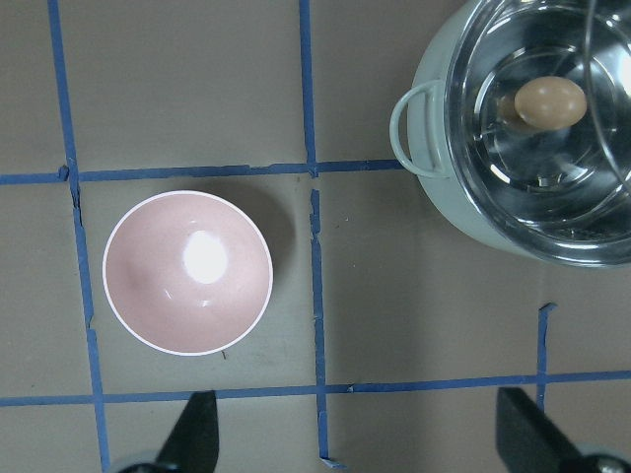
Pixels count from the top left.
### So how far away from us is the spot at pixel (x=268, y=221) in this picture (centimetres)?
about 46.7cm

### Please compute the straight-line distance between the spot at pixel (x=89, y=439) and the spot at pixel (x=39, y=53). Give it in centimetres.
about 40.4cm

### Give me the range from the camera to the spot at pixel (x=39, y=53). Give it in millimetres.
about 439mm

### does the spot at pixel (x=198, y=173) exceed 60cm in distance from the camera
no

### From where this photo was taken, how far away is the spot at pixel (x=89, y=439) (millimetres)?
about 497mm

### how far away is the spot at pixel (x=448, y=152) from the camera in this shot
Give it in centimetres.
about 32.1cm

